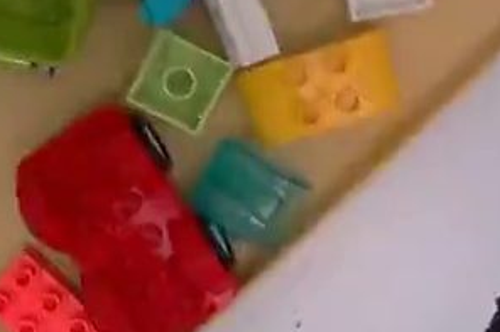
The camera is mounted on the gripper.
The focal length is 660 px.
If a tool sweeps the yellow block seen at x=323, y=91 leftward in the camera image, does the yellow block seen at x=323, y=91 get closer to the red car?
Yes
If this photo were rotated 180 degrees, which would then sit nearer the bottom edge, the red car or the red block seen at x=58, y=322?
The red car
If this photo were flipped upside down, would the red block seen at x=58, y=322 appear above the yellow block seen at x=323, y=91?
Yes
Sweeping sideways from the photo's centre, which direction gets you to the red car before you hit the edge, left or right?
Left
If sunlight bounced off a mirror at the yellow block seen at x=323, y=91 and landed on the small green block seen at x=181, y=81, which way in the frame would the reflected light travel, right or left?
Left
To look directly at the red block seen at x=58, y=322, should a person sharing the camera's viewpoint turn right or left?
Left
